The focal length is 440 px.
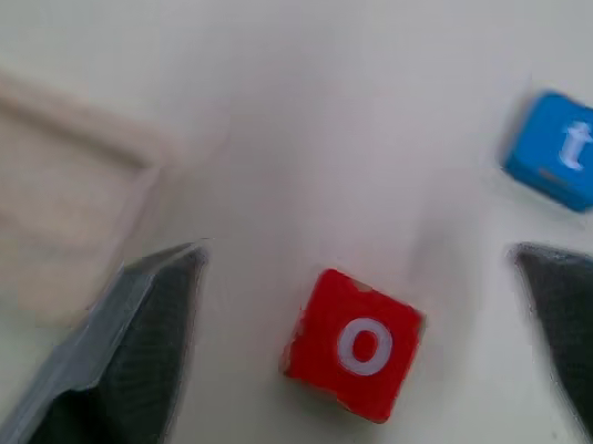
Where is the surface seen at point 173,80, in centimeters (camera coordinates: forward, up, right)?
(14.3, 4.7, -4.1)

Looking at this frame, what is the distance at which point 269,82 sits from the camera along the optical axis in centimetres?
14.6

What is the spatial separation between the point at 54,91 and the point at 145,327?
4.12 inches

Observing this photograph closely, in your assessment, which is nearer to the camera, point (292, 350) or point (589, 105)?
point (292, 350)

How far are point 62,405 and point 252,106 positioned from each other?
108 mm

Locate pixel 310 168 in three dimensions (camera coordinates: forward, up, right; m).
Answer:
(0.140, 0.017, 0.005)

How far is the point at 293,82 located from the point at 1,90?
0.093 meters

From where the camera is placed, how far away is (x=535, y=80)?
0.491 feet

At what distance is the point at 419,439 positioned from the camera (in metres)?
0.117

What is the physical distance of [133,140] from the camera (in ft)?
0.443

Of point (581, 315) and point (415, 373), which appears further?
point (415, 373)

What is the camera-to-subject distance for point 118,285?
7.3 centimetres

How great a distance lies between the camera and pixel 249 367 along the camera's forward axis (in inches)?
4.65

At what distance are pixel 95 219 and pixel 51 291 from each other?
0.077ft

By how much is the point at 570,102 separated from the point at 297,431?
134mm

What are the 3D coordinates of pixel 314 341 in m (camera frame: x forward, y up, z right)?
(0.115, -0.032, 0.005)

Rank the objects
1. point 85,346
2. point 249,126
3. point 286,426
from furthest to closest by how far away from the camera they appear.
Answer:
point 249,126
point 286,426
point 85,346

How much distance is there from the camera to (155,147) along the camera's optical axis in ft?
0.444

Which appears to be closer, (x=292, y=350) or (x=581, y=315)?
(x=581, y=315)

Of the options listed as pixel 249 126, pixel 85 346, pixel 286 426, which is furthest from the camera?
pixel 249 126

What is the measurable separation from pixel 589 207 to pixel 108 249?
0.149 meters

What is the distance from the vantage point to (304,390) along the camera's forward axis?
119 millimetres

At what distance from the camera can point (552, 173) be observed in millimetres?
135
